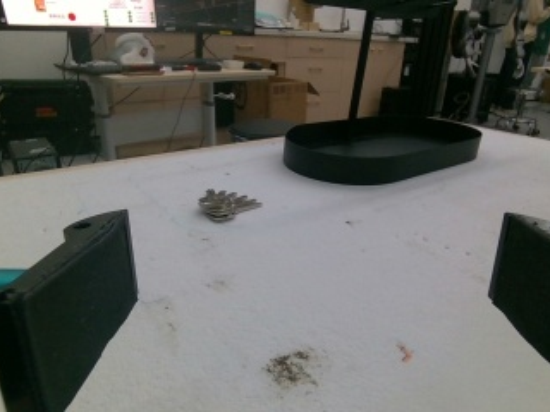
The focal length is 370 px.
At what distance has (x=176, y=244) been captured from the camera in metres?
0.260

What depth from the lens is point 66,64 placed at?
5.071 ft

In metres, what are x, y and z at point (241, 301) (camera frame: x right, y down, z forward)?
(-0.019, 0.053, 0.208)

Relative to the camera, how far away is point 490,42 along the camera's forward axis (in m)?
3.120

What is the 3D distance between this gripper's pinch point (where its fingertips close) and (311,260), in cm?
13.9

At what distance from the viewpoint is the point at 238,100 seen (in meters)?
2.412

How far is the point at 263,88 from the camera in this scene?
2224 millimetres

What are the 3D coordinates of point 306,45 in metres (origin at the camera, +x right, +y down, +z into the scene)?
(0.232, -1.177, 2.724)

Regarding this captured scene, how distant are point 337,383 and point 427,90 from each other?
1.536m

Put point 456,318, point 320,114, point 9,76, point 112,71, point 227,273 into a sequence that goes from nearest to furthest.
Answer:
point 456,318, point 227,273, point 112,71, point 9,76, point 320,114

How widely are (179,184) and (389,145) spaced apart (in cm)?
31.4

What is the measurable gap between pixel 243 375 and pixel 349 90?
3.212m

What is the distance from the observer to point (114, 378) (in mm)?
157

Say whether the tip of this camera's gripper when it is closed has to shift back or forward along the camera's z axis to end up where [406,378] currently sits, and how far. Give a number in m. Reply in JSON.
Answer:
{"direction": "forward", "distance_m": 0.050}

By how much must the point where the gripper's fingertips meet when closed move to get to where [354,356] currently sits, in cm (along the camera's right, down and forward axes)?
(2.8, 6.3, 6.0)

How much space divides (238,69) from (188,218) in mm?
1528

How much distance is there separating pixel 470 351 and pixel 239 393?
0.112 m

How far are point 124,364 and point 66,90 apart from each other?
8.448ft

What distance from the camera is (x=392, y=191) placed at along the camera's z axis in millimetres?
370

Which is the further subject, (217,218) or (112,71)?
(112,71)

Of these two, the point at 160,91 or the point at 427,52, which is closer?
the point at 427,52

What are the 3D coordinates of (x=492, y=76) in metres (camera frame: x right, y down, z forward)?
(2.066, -1.234, 3.519)

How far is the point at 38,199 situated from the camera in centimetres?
32.0

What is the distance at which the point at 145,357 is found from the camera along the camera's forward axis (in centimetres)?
16.8

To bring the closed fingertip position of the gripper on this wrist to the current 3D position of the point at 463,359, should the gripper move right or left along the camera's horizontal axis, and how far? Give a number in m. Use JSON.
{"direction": "right", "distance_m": 0.079}

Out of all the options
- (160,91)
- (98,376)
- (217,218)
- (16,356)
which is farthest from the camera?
(160,91)

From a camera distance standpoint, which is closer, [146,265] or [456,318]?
[456,318]
